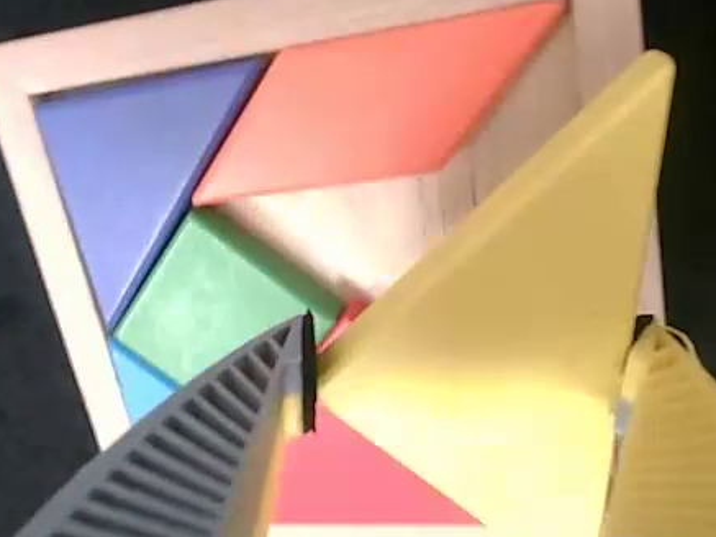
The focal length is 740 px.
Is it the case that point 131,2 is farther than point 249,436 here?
Yes

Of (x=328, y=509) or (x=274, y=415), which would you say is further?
(x=328, y=509)

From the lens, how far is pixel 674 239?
137mm

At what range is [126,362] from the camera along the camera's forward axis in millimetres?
164

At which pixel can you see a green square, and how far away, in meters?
(203, 318), 0.155 meters

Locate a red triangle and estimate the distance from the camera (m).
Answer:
(361, 472), 0.163 m

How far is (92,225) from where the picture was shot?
15.4 cm

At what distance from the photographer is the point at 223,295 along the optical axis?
0.152 meters

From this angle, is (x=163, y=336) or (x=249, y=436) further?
(x=163, y=336)

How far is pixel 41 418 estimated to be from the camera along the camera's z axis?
18.1 cm

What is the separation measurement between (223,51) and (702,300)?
0.100 m

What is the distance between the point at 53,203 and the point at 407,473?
0.093m

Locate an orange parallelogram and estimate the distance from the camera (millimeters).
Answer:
[384, 95], 132 millimeters

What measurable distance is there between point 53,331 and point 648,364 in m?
0.128

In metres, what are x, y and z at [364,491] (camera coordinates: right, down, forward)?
(0.001, 0.048, 0.165)

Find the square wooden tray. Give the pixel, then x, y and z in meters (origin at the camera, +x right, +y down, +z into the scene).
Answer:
[295, 7], at (-0.011, -0.046, 0.130)

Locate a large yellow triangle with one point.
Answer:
(507, 336)

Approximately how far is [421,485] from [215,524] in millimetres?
84

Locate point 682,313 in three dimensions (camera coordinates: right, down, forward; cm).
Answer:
(6.1, 0.8, 14.2)

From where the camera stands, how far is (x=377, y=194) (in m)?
0.145

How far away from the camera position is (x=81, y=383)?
0.559ft

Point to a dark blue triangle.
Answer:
[131,156]

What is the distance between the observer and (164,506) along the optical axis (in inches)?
3.42
